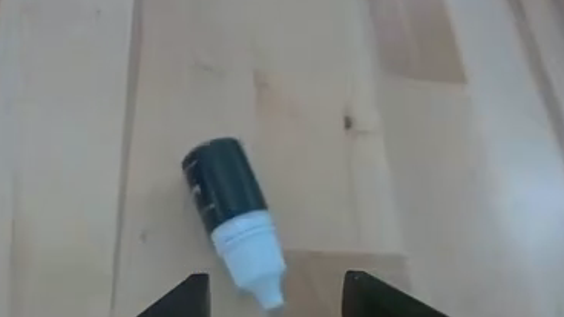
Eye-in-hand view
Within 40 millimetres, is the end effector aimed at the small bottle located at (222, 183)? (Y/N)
Y.
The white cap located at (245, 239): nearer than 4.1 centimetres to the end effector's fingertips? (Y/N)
Y.
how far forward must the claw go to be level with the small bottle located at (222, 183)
Depth-wise, along the approach, the small bottle located at (222, 183) lies in front of the fingers by 0.037 metres.
